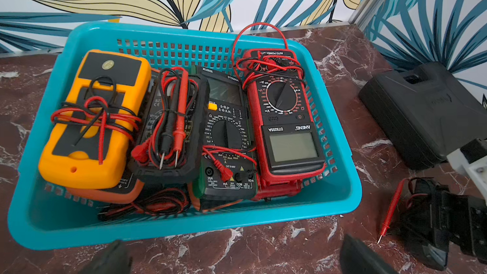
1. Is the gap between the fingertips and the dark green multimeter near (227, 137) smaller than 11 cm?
No.
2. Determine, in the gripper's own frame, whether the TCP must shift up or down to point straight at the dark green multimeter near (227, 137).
Down.
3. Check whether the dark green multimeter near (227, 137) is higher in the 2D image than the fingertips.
Yes.
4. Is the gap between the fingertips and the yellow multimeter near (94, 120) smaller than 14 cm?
No.
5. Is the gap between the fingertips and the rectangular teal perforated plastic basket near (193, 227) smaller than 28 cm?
Yes.
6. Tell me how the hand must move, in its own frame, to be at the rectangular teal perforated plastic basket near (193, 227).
3.8 cm to the left / 8.7 cm down / 8.1 cm forward.
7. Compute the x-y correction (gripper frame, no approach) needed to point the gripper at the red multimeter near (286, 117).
7.2 cm to the right / 4.6 cm down.
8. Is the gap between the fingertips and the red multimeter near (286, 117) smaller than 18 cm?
No.
